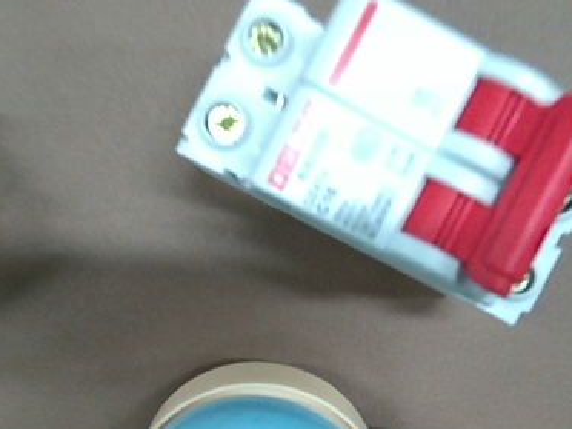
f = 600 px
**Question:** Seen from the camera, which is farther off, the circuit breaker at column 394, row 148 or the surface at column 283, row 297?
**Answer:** The surface at column 283, row 297

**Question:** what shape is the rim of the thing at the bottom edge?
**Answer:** The visible part of the rim is a curved arc, so it looks round.

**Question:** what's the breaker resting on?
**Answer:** It's resting on a plain brownish surface.

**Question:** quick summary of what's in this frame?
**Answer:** A white circuit breaker with a red switch handle lies on a brownish surface, with part of a round beige-rimmed object with a blue center at the bottom edge.

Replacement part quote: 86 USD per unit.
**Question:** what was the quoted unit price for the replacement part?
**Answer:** The quote was 86 USD per unit.

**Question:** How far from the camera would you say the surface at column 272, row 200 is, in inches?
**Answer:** 3.8 inches

